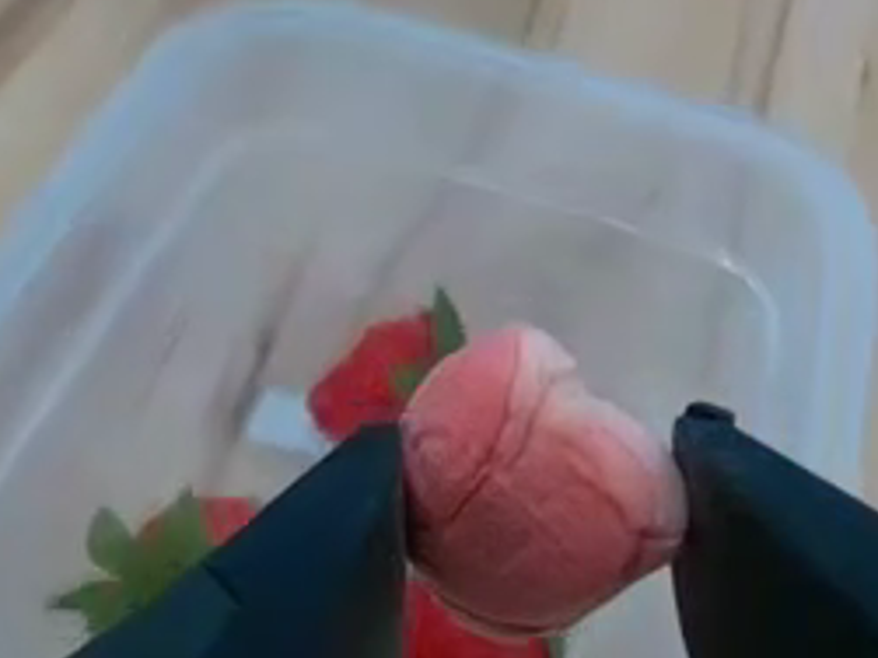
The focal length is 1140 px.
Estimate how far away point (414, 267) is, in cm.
27.0
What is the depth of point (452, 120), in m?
0.20
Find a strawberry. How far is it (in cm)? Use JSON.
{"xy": [358, 397], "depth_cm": 22.3}
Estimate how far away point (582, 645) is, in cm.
21.7
